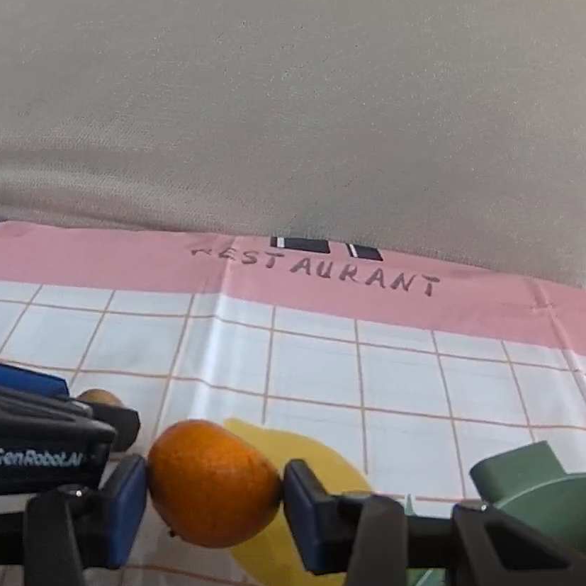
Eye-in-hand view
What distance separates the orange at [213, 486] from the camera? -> around 13 cm
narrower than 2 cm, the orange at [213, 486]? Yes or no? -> no
